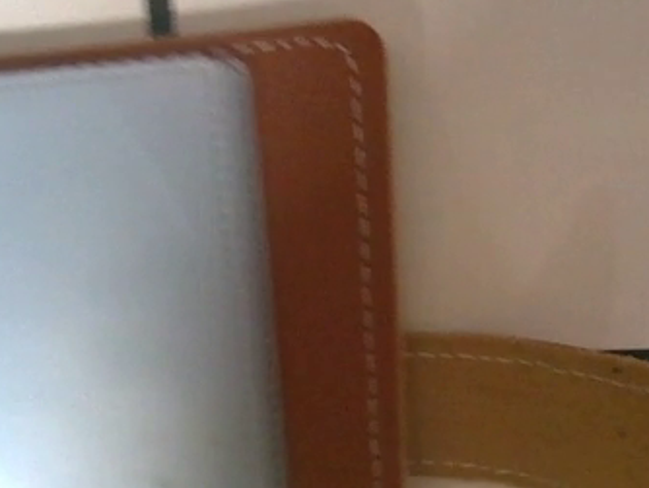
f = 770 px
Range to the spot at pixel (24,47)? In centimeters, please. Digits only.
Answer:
10.9
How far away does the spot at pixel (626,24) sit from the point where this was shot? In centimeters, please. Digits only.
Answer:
9.9
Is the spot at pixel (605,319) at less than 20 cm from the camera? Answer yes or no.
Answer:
yes
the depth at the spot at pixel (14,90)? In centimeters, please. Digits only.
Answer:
10.1
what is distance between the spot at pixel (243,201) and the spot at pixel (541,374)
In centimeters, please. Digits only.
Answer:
4.3
